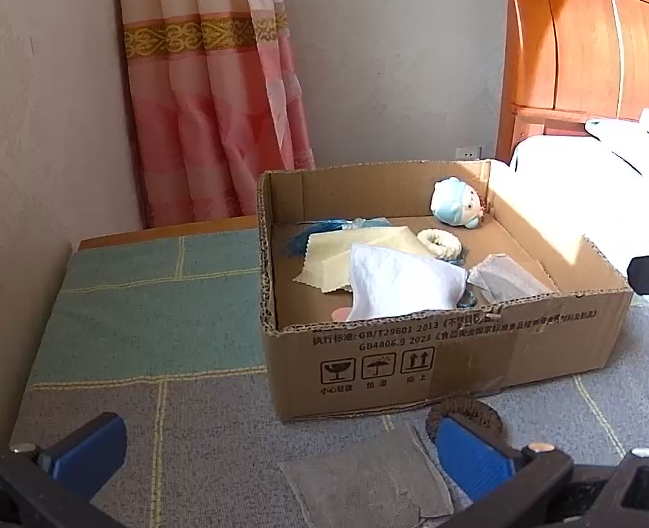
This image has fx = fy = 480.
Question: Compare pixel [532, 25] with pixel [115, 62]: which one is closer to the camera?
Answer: pixel [115, 62]

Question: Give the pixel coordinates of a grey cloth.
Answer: [362, 490]

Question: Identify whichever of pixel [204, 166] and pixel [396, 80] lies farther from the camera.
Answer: pixel [396, 80]

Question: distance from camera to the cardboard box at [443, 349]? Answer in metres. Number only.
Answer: 0.275

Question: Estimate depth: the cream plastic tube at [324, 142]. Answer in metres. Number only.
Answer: Cream plastic tube not visible.

